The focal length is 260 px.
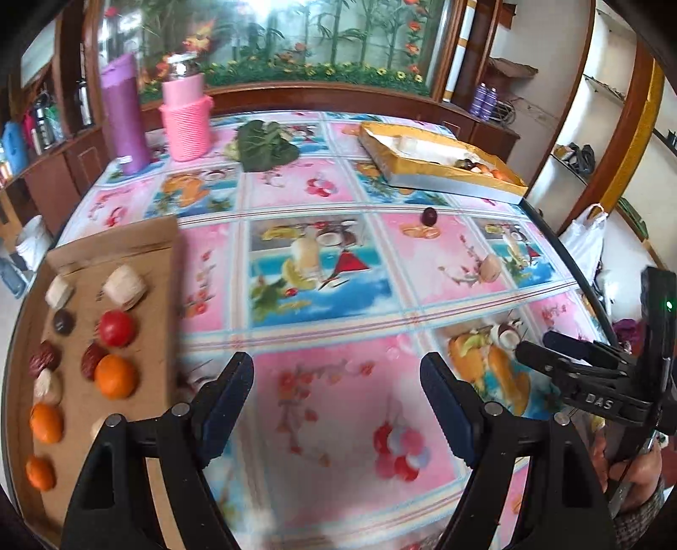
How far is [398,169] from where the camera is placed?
316 millimetres

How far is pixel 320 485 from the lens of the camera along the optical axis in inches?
5.02

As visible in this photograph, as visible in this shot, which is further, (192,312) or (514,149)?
(514,149)

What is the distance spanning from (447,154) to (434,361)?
0.516 meters

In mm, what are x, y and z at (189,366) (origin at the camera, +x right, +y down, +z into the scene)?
(-109, 60, 163)

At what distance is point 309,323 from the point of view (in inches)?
7.92

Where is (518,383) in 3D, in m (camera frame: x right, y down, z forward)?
(0.165, 0.090, 0.183)

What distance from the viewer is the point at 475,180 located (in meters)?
0.338

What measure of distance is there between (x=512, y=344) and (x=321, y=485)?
211 mm

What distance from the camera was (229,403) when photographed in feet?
0.267

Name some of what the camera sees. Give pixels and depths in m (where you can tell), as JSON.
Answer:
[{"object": "brown cardboard tray", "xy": [151, 254], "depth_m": 0.217}, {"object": "dark plum", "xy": [63, 323]}, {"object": "purple bottle", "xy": [124, 114]}, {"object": "red tomato", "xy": [117, 328], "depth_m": 0.143}, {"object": "white bag", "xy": [586, 240]}, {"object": "block", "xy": [491, 267], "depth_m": 0.244}]

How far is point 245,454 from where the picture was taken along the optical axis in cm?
13.4

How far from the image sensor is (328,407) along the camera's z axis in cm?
16.2

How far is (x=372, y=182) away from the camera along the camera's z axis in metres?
0.346

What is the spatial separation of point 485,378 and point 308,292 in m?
0.171

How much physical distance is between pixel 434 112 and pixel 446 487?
1584 mm

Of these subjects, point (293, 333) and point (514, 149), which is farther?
point (514, 149)
